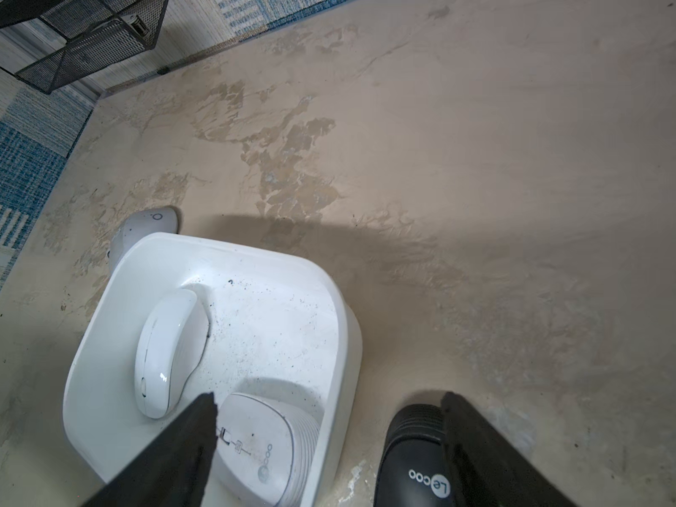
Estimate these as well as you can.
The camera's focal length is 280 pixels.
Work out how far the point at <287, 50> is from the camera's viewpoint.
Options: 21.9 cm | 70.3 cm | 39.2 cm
39.2 cm
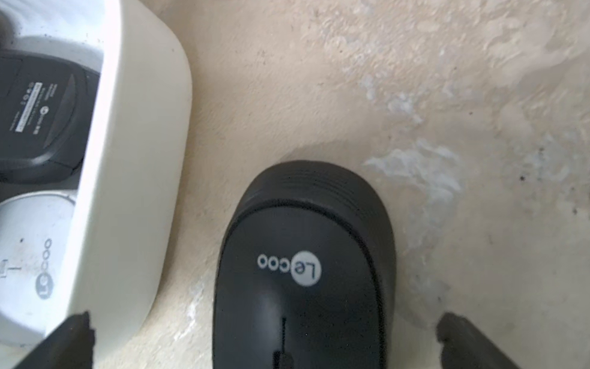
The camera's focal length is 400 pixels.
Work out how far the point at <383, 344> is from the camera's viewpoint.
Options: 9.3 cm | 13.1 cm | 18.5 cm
13.1 cm
